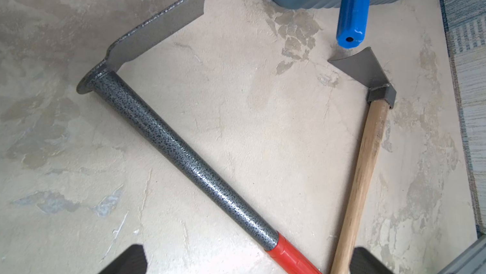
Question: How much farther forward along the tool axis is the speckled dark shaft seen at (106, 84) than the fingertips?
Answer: 0.106 metres

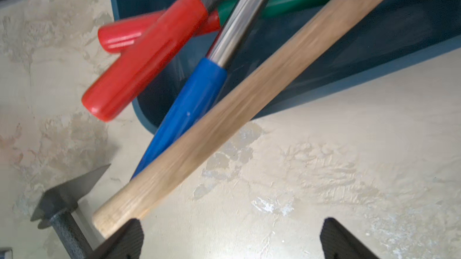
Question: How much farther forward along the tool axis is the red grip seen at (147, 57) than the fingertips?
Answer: 0.084 metres

